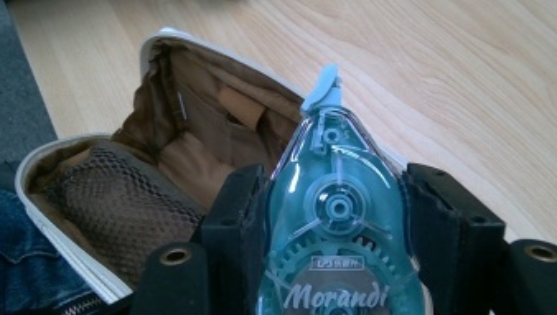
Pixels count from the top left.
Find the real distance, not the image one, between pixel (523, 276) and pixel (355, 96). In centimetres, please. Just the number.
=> 24.2
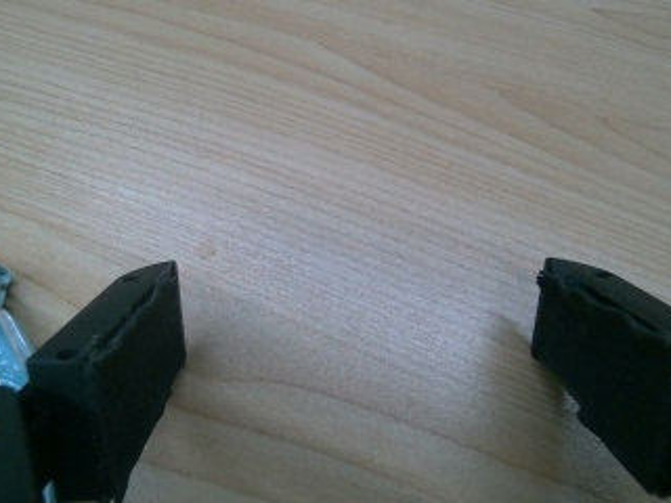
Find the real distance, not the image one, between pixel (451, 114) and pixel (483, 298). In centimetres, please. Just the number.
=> 6.0
